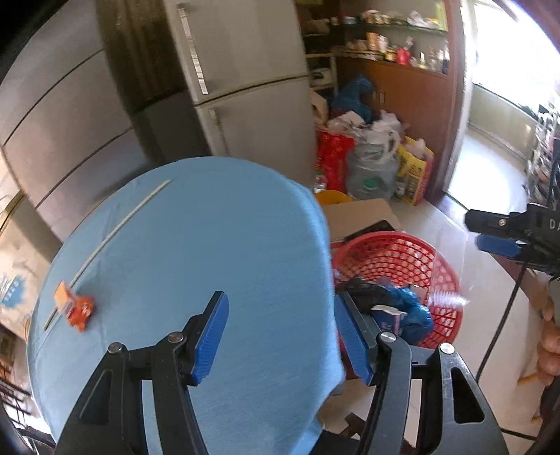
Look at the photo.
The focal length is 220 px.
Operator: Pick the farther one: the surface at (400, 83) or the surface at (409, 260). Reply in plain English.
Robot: The surface at (400, 83) is further away.
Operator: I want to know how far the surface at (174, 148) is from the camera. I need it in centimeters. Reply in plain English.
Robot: About 117.5 centimetres from the camera.
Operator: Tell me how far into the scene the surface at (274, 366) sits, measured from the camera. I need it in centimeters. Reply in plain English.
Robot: Depth: 20.3 centimetres.
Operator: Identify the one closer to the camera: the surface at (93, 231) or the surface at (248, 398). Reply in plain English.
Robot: The surface at (248, 398) sits closer.
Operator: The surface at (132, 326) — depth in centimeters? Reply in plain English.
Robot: Depth: 25.0 centimetres.
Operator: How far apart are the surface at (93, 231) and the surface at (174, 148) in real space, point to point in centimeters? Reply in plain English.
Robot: Straight line: 93.4 centimetres.
